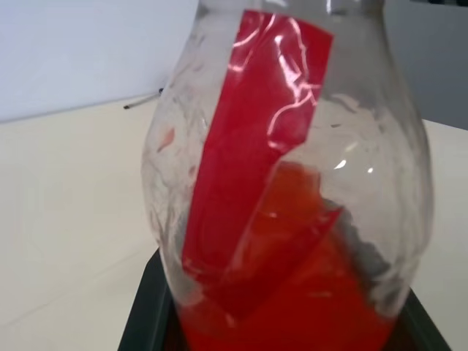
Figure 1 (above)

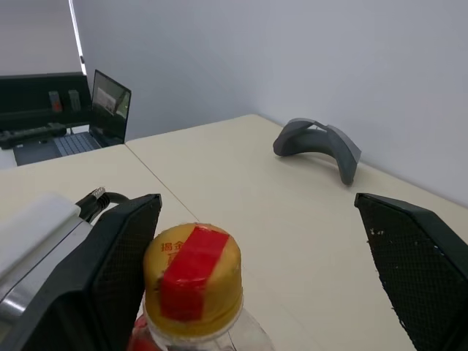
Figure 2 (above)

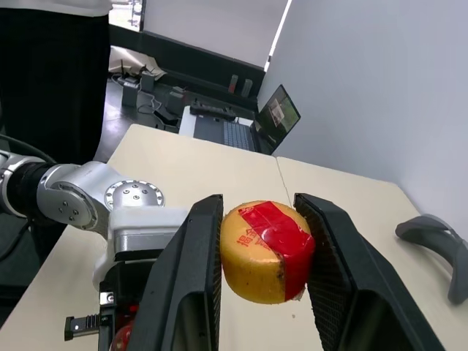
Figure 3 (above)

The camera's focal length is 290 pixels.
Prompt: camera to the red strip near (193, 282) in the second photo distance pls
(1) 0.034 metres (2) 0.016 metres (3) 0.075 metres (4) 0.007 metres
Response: (3)

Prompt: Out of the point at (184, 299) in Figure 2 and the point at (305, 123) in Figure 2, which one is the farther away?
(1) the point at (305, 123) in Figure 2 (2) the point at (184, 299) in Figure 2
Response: (1)

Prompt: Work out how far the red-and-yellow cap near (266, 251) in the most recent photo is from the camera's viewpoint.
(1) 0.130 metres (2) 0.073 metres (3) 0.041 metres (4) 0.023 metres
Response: (2)

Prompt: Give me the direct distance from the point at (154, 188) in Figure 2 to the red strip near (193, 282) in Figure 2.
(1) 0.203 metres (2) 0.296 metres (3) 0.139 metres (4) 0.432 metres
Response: (4)

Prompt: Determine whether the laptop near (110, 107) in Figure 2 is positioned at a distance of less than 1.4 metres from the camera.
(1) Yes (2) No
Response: (1)

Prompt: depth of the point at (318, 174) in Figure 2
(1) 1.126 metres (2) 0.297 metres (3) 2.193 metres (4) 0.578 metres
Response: (4)

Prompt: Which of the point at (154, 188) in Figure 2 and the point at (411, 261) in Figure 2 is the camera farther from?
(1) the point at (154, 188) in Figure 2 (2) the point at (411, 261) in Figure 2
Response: (1)

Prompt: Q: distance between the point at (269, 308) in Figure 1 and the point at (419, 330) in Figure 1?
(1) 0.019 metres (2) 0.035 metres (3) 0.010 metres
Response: (2)

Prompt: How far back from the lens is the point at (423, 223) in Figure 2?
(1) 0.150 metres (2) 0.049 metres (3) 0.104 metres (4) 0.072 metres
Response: (4)

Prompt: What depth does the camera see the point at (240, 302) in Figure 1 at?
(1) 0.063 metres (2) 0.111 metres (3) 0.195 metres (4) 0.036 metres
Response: (1)

